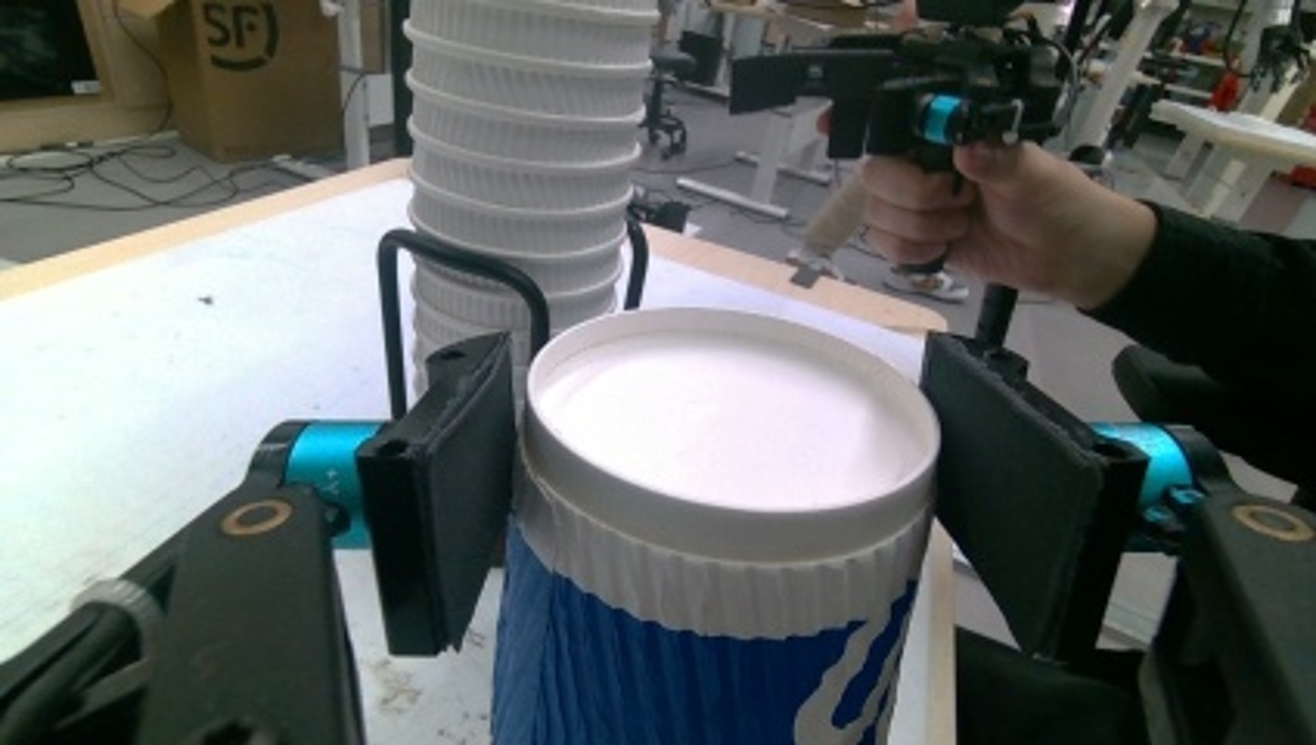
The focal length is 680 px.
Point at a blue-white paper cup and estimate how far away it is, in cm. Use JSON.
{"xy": [721, 544], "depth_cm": 7.4}
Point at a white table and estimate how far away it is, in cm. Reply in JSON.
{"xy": [141, 374], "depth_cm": 33.8}
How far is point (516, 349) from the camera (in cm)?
23.7
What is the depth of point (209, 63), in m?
2.129
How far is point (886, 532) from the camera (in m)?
0.080
